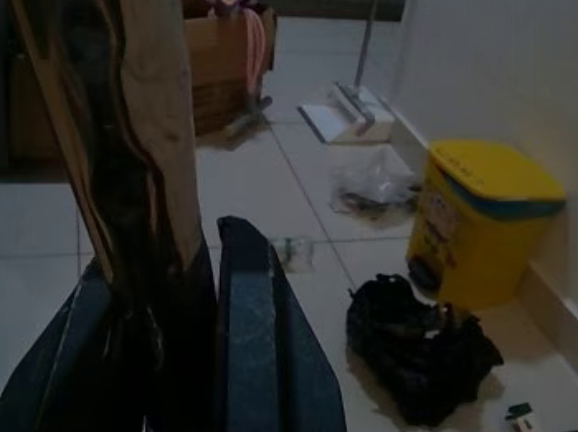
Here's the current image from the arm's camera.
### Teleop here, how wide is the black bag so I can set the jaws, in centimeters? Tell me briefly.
I'd put it at 23.9 cm.

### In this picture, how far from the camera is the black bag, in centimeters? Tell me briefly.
109.3 cm from the camera.

